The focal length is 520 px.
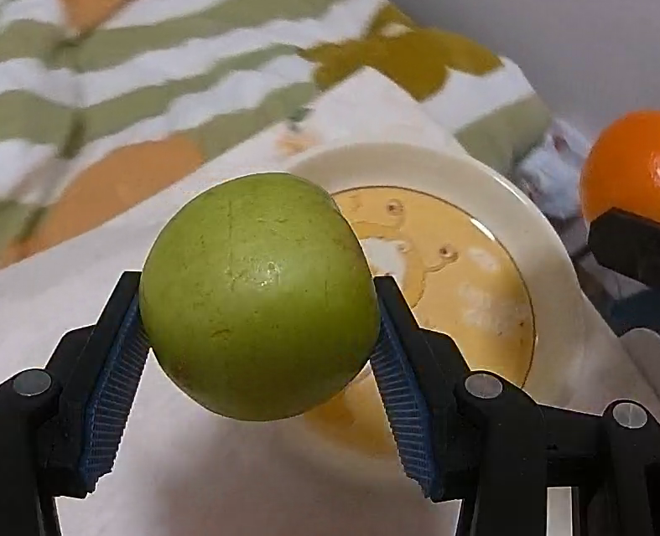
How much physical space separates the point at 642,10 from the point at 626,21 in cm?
3.2

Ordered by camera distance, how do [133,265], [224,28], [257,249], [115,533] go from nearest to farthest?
[257,249], [115,533], [133,265], [224,28]

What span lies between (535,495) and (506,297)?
24.8 cm

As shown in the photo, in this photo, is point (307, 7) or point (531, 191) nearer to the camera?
point (307, 7)

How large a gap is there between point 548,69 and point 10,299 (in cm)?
79.3

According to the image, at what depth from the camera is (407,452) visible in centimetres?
8.4

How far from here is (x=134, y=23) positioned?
62.9 cm

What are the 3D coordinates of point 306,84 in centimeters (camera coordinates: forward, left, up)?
(53.3, 2.3, 19.8)

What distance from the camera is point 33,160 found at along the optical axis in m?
0.434

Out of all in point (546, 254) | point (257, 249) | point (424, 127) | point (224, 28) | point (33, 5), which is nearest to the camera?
point (257, 249)

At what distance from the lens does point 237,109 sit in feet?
1.705

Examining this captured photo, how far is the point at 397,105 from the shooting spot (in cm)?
35.0

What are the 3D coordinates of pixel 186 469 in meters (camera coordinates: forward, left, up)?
(0.225, 0.063, -0.098)

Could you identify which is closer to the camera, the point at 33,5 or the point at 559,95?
the point at 33,5

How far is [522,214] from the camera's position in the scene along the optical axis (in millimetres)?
298

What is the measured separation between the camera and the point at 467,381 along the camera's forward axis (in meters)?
0.082

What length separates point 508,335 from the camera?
284 mm

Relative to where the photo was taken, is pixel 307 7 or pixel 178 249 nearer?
pixel 178 249

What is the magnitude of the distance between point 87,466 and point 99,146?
0.521 m

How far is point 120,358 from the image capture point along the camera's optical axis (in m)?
0.087

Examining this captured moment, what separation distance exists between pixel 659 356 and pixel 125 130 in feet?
1.778

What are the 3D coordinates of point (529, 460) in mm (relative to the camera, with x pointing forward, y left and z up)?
(66, -28, -28)

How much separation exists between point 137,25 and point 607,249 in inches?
27.02
